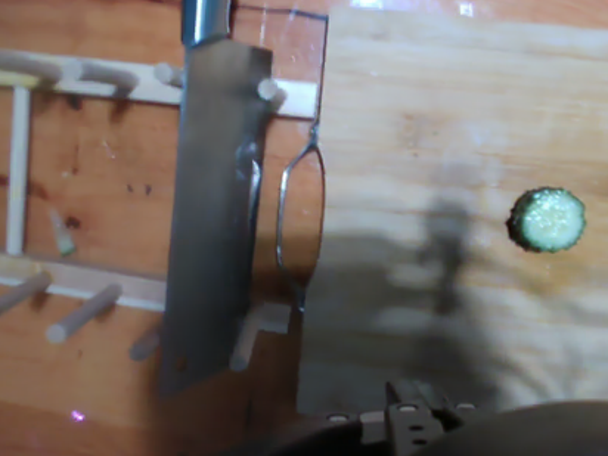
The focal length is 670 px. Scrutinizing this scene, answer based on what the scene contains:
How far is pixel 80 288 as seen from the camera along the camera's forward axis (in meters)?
0.398

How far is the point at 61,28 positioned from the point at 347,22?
169 millimetres

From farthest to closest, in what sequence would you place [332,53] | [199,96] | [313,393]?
[313,393] > [332,53] > [199,96]

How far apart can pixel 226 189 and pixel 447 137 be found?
131mm

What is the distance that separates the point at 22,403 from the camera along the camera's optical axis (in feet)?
1.408

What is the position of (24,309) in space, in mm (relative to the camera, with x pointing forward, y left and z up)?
(421, 177, -51)

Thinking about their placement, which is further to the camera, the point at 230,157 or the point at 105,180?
the point at 105,180

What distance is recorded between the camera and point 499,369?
404 mm

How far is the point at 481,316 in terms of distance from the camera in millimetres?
399

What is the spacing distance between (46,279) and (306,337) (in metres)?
0.158

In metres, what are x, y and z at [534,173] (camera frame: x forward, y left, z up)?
(0.387, -0.133, 0.031)

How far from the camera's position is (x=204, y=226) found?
340 millimetres

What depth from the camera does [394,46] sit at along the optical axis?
37.9cm

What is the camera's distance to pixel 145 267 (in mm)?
416

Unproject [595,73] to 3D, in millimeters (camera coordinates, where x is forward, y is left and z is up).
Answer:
(380, -164, 87)

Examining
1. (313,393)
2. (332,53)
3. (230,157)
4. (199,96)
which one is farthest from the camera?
(313,393)

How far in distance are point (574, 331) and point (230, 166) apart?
8.89 inches

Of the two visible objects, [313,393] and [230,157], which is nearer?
[230,157]

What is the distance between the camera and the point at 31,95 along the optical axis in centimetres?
40.2

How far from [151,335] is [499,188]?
21.3 centimetres

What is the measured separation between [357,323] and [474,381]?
0.079 meters

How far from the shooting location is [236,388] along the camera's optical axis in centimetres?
42.5

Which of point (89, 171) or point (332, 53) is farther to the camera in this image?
point (89, 171)
